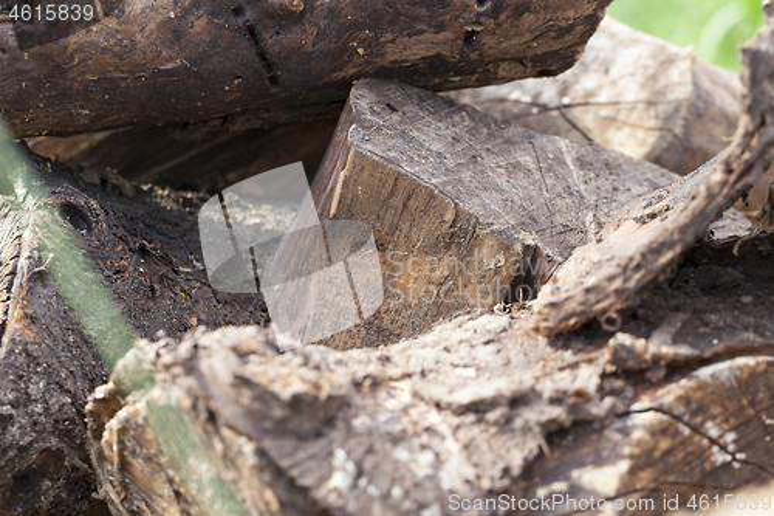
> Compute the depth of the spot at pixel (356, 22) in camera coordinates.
361 mm
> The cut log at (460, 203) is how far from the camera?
346 mm
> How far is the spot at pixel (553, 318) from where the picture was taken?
278 mm
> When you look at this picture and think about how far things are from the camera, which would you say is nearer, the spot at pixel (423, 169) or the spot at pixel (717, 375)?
the spot at pixel (717, 375)
